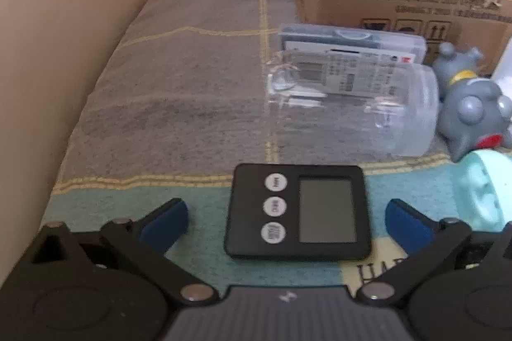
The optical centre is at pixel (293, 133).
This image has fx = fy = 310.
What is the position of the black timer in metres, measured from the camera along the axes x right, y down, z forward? (0.000, 0.040, 0.144)
